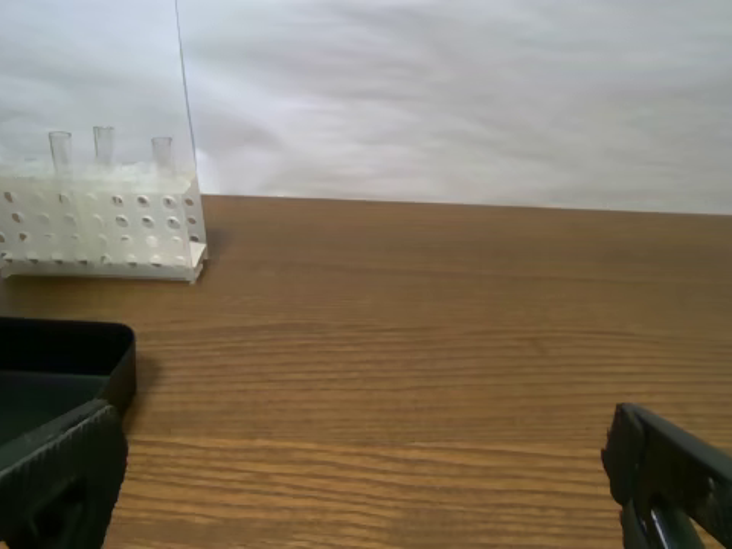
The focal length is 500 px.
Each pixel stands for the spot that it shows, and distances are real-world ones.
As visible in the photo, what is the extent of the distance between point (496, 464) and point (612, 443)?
0.23m

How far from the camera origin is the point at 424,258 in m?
0.52

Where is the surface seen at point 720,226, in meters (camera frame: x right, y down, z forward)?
(0.442, -0.060, 0.621)

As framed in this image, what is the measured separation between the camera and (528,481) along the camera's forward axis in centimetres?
29.4

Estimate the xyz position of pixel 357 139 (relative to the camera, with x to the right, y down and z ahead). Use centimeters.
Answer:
(-1.0, -16.1, 59.8)

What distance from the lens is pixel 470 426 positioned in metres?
0.33

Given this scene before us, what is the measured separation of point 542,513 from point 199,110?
53.0 centimetres

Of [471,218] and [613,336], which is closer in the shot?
[613,336]

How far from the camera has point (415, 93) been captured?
22.46 inches

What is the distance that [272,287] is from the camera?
45.8cm

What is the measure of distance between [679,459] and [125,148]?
2.132 feet

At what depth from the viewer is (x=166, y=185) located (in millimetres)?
414

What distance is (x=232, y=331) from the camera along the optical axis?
15.77 inches

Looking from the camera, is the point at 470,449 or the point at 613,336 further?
the point at 613,336

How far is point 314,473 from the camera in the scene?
0.955 ft

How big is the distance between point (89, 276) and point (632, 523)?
47.7 cm

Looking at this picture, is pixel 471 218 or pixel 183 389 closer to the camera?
pixel 183 389

